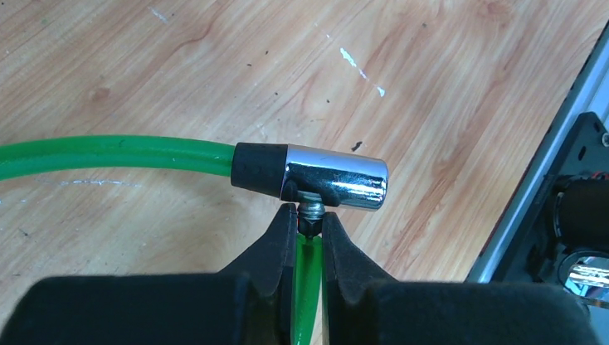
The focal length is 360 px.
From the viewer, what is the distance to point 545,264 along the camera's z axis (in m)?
0.29

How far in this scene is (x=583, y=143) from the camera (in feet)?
1.04

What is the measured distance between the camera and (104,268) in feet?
0.57

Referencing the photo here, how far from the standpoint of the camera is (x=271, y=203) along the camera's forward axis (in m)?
0.21

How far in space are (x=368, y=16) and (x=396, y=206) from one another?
0.13 m

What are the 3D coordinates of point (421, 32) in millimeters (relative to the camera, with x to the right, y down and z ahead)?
(85, -101, 255)

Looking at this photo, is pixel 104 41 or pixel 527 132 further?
pixel 527 132

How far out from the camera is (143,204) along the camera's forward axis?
182 mm

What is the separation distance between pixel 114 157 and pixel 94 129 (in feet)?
0.17

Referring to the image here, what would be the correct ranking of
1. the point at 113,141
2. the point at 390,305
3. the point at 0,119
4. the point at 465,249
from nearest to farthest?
the point at 390,305 → the point at 113,141 → the point at 0,119 → the point at 465,249

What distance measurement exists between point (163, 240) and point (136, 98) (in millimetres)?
73

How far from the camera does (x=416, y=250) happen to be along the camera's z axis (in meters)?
0.25

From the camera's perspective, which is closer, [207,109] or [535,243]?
[207,109]

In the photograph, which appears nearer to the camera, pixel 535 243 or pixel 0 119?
pixel 0 119

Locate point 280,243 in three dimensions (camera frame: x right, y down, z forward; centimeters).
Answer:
(-0.7, 2.0, 10.2)

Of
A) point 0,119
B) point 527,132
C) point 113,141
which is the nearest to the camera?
point 113,141

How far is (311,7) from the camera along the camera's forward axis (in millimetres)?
221

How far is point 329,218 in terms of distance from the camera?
0.13 m

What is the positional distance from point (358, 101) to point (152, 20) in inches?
5.02

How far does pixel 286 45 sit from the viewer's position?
0.700ft

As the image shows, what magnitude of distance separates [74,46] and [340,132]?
0.15m

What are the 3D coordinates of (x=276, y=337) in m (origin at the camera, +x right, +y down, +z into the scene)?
(-0.004, 0.026, 0.056)

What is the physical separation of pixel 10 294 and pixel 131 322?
177mm
